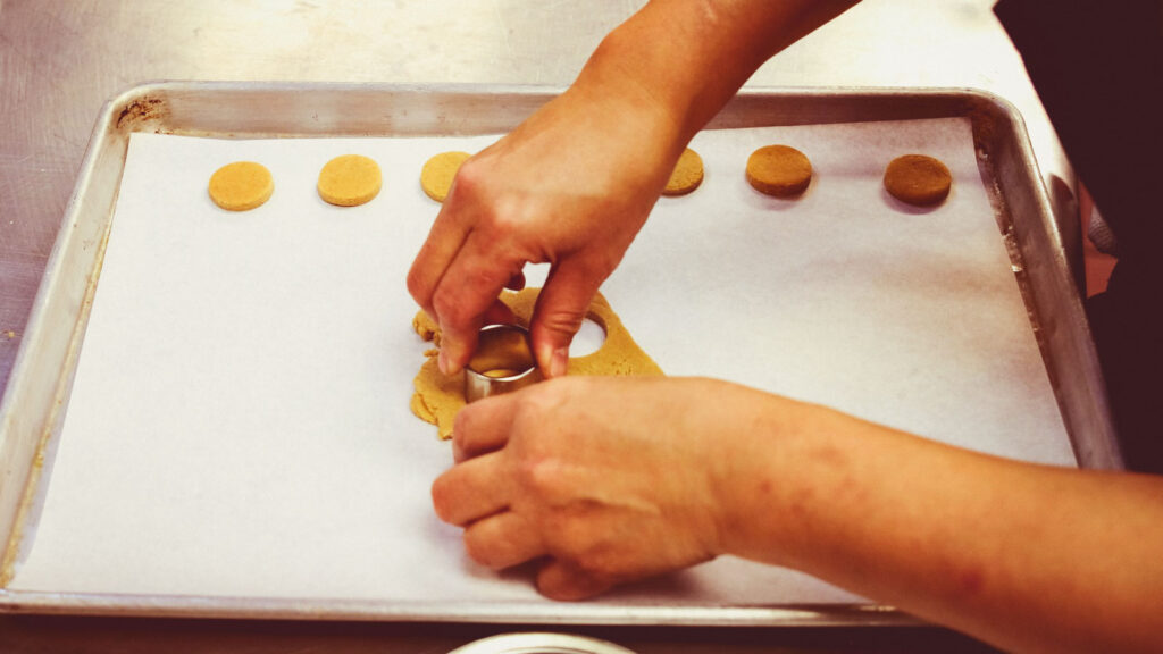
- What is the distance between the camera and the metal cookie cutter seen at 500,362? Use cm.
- approximately 77.5 cm
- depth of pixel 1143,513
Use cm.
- approximately 57.7 cm
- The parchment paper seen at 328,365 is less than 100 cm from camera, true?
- yes
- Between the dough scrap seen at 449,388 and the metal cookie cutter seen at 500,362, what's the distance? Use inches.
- approximately 1.3 in
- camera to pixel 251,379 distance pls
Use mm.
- approximately 788 mm
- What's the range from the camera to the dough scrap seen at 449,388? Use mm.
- approximately 783 mm
